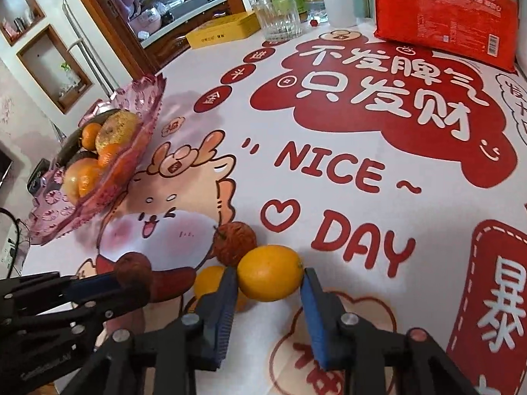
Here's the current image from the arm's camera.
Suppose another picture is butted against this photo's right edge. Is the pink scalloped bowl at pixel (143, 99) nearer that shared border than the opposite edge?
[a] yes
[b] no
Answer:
[b] no
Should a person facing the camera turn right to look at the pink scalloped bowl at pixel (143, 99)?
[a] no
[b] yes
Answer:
[b] yes
